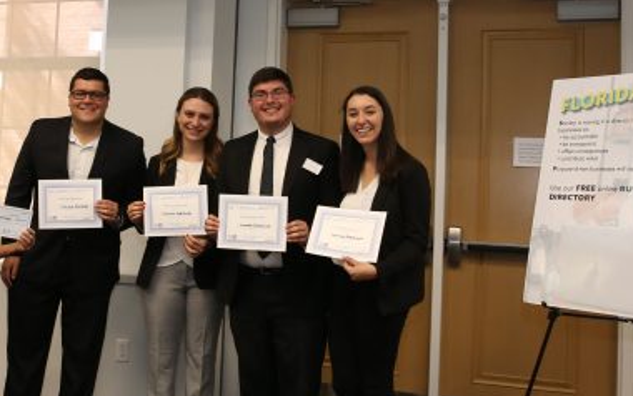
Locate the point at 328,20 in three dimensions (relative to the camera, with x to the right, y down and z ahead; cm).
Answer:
(6, -97, 351)

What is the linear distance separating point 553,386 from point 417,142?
4.59 ft

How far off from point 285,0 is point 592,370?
2.48 metres

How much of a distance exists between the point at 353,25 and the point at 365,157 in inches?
57.2

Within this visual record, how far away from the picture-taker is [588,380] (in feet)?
10.5

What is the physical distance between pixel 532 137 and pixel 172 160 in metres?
1.83

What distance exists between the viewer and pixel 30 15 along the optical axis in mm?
3512

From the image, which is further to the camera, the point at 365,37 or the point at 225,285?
the point at 365,37

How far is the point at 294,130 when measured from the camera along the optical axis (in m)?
2.41

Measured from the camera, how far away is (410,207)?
7.12 feet

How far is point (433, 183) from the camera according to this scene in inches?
131

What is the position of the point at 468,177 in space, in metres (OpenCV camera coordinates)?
(0.77, -0.10, 3.33)

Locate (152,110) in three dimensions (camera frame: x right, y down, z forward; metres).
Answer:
(-0.83, -0.44, 3.13)

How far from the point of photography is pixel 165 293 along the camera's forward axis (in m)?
2.45

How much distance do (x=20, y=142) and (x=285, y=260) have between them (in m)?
2.04

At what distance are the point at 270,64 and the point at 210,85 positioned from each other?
0.42m

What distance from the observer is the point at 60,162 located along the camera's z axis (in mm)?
2535

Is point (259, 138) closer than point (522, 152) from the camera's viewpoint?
Yes

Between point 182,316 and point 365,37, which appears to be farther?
point 365,37

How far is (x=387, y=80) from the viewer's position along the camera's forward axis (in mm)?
3454

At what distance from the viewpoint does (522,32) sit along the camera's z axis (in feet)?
11.0
